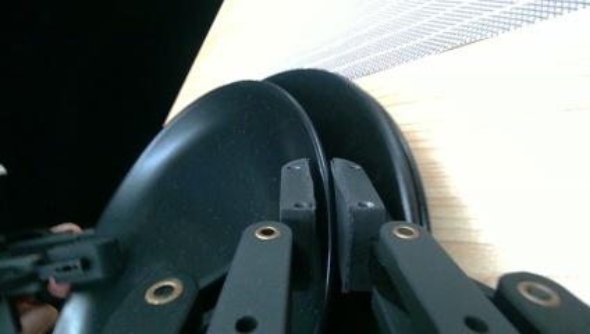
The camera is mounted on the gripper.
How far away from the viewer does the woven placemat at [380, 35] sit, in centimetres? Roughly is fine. 18 cm.
